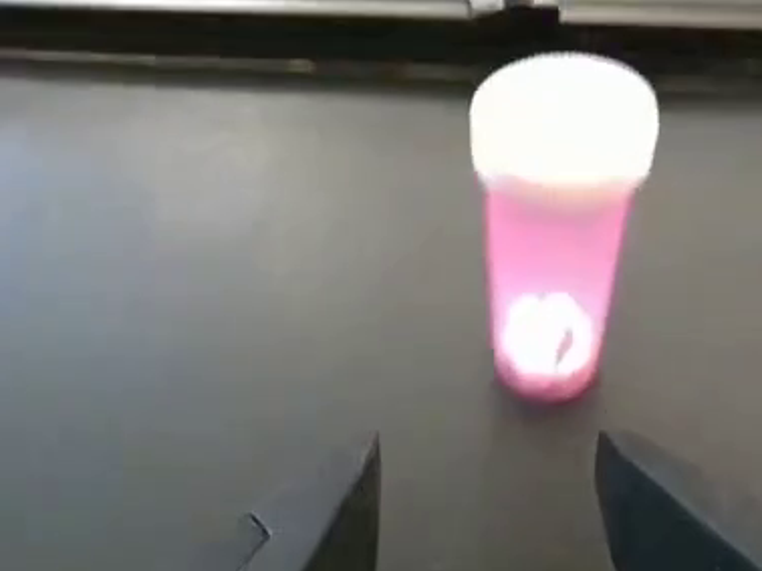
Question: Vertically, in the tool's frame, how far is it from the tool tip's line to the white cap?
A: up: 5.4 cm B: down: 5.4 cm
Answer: A

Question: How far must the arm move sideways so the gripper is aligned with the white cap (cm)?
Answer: Right: 0.7 cm.

